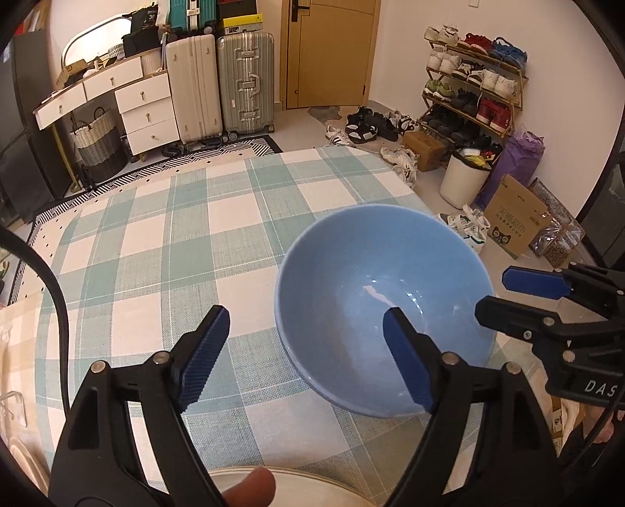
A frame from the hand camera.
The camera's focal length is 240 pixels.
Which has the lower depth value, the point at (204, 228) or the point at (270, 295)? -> the point at (270, 295)
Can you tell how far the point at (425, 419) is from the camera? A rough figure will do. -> 20 centimetres
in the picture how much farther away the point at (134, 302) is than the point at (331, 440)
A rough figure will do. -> 9 centimetres
